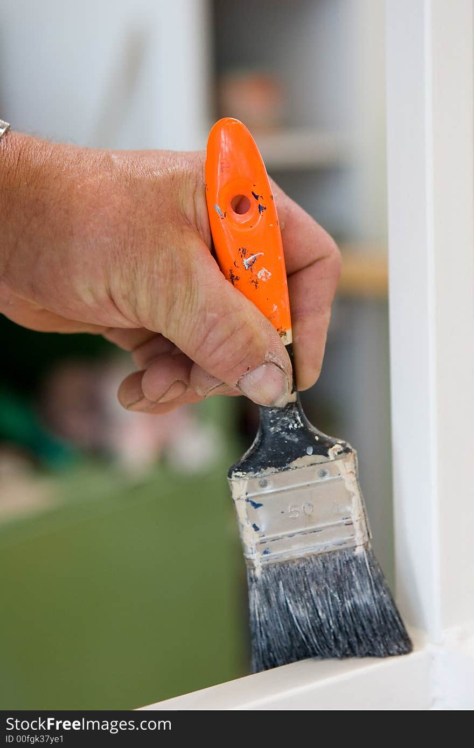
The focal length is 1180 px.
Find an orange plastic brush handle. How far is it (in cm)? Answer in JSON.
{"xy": [251, 226], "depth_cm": 46.6}
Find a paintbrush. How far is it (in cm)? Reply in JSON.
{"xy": [292, 462], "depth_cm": 47.6}
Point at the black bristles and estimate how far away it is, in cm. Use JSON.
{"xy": [322, 609], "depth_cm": 47.6}
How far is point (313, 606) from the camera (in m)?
0.48
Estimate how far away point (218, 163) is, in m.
0.46
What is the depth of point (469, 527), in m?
0.48
